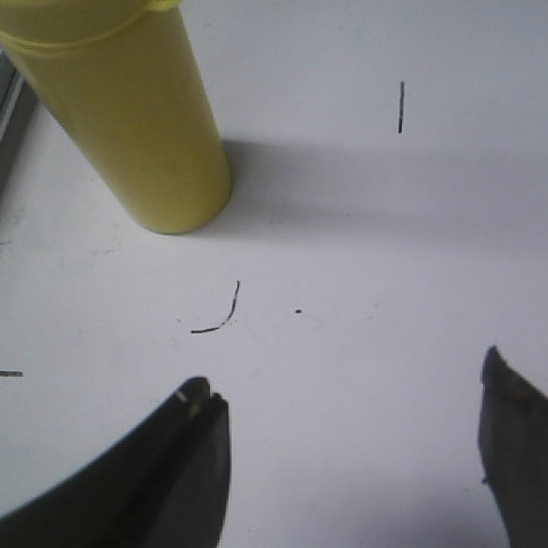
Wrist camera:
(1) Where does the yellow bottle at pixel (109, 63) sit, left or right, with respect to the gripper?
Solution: The answer is left.
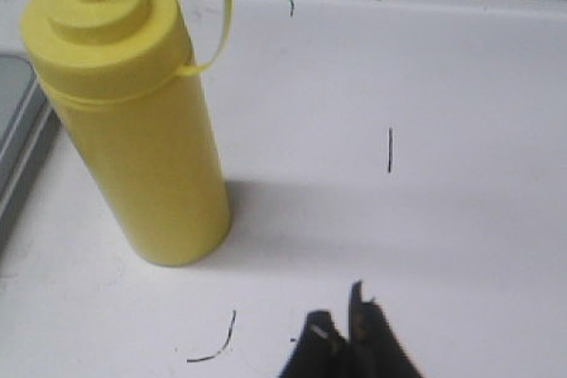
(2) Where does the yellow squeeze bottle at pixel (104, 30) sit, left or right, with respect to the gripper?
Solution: The answer is left.
